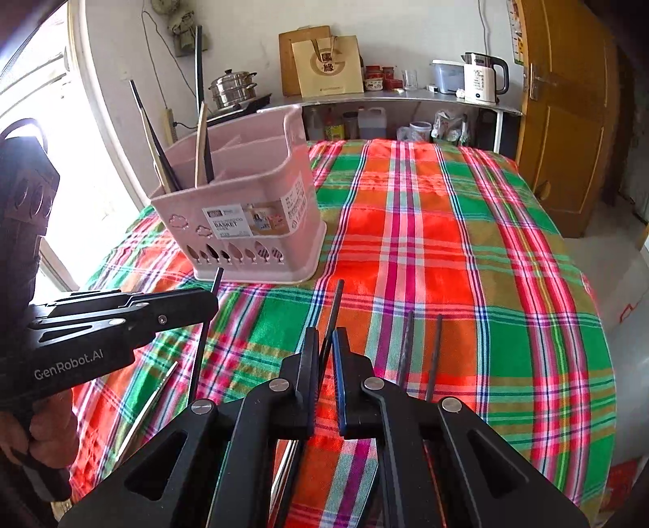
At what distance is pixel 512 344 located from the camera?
147 millimetres

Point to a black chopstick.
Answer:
(336, 300)

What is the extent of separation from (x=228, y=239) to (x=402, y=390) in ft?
0.619

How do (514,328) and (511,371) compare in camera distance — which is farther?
(514,328)

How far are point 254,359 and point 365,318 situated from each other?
94 millimetres

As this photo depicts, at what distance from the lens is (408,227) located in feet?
0.843

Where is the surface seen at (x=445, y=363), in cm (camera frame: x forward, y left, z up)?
(15.4, -8.7, -6.4)

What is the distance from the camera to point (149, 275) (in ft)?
0.915

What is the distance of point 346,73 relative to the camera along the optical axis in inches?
35.99

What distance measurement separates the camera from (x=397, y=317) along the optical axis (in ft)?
0.616

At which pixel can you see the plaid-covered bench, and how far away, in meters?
(446, 243), 0.232 meters

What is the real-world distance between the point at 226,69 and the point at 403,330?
180.5cm

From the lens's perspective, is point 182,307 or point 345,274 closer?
point 182,307

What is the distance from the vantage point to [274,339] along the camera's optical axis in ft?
0.641

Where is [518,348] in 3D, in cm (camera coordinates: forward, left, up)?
(14.3, -15.3, -5.9)

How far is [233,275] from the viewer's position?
246 millimetres

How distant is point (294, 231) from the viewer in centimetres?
20.0

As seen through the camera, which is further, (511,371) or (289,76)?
(289,76)

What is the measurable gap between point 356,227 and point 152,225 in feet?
1.248
